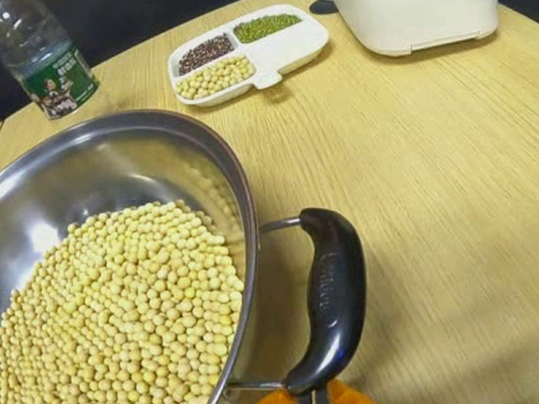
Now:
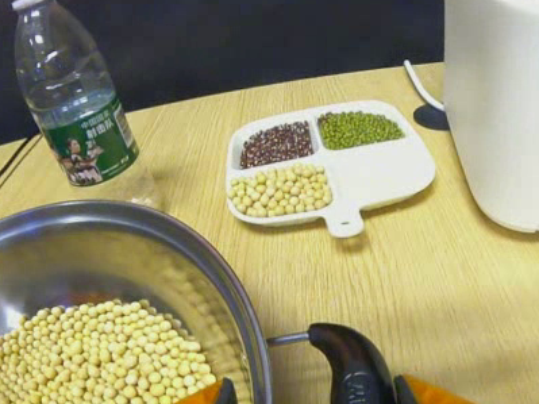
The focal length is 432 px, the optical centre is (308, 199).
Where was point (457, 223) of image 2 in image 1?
[354, 64]
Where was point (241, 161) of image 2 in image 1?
[179, 71]
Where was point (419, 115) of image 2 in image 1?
[313, 7]
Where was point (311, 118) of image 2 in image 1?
[227, 30]
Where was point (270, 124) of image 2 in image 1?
[196, 44]
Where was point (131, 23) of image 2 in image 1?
[55, 4]
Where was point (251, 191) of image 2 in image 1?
[193, 83]
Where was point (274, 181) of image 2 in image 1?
[209, 72]
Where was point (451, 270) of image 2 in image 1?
[356, 94]
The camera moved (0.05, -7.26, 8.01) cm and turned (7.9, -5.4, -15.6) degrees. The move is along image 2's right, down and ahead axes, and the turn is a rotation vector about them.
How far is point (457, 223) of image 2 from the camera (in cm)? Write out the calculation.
Same point in image 1: (354, 64)
Lens distortion: too large to triangulate
Estimated depth ≈ 25.3 cm
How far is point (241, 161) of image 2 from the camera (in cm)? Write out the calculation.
Same point in image 1: (179, 71)
Lens distortion: too large to triangulate
Estimated depth ≈ 33.0 cm
